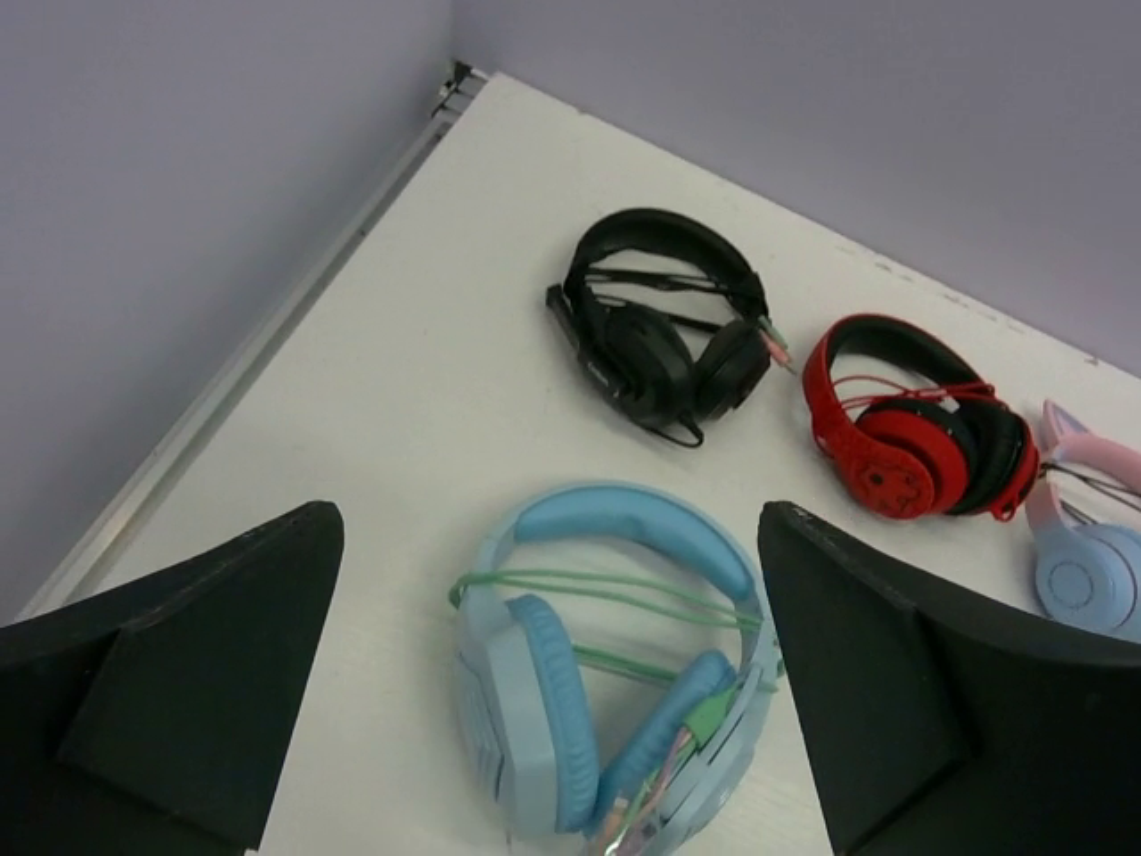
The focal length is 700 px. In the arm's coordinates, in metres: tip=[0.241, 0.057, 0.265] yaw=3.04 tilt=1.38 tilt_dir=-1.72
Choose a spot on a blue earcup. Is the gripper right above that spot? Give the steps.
Blue earcup: at (557, 667)
Spot straight below the gripper: (451, 682)
Error right in the picture: about 0.044 m
Error up in the picture: about 0.000 m
Picture right, in the arm's axes = (cos(yaw), sin(yaw)) = (cos(3.04), sin(3.04)) = (-0.995, 0.101)
Picture up, in the arm's axes = (-sin(yaw), cos(yaw)) = (-0.101, -0.995)
Move = error right * picture right + error up * picture up = 0.044 * (-0.995, 0.101) + 0.000 * (-0.101, -0.995) = (-0.044, 0.004) m
New position = tip + move = (0.241, 0.057) + (-0.044, 0.004) = (0.197, 0.061) m
Length of the move = sqrt((-0.044)^2 + 0.004^2) = 0.044 m
Lined up (within 0.02 m)? 0.044 >= 0.02, so no
